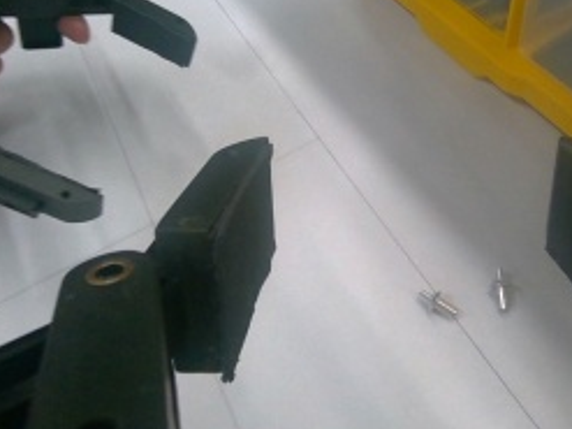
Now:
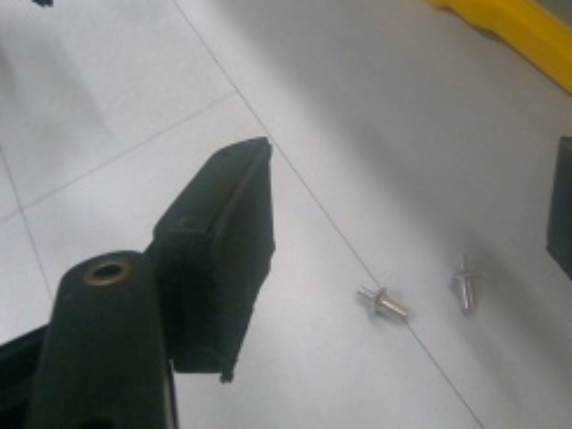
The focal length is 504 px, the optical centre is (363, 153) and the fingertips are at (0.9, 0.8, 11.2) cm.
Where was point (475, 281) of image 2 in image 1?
[508, 289]
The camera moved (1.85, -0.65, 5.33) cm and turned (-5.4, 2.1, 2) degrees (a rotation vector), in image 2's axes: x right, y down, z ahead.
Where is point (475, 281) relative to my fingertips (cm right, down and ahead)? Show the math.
In image 1: (508, 289)
Lens distortion: small
Without the rotation = (508, 289) rotated by (5.4, -2.1, -2) degrees = (489, 233)
Disparity in y = 233 − 281 = -48 px
Pixels from centre = 233 − 153 = 80 px
Depth = (focal length × move down − pixels from centre × move ahead) ÷ disparity = (504 × (-0.65) − 80 × 5.33) ÷ (-48) = (-327.6 − 426.4) ÷ (-48) = -754 ÷ (-48) = 15.7 cm
Right of the camera = (x − centre x) × depth ÷ focal length = (475 − 363) × 15.7 ÷ 504 = 3.5 cm
Down from the camera = (y − centre y) × depth ÷ focal length = (281 − 153) × 15.7 ÷ 504 = 4.0 cm
Offset = (right, down, depth) − fingertips = (3.5, 4.0, 15.7) − (0.9, 0.8, 11.2) = (2.6, 3.2, 4.5) cm
Between the fingers? no
